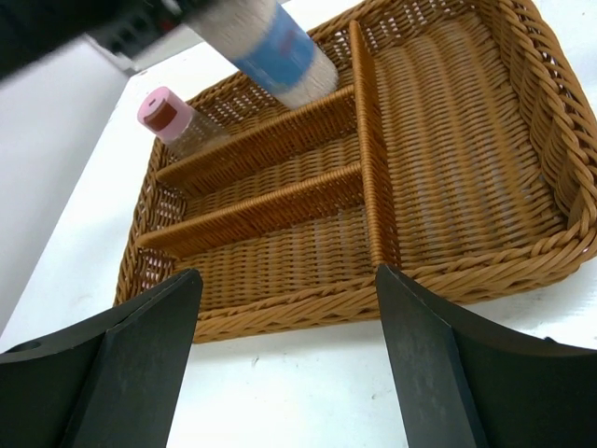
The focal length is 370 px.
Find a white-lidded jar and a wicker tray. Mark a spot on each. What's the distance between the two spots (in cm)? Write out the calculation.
White-lidded jar: pixel (254, 33), depth ≈ 27.6 cm
Wicker tray: pixel (446, 167), depth ≈ 28.8 cm
Offset in the image plane ≈ 18.0 cm
Depth offset = 28.8 - 27.6 = 1.2 cm
Total distance = √(offset in the image plane² + depth offset²) = √(18.0² + 1.2²) = 18.0 cm
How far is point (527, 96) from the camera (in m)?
0.25
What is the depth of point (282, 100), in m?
0.34
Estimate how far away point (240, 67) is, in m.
0.31
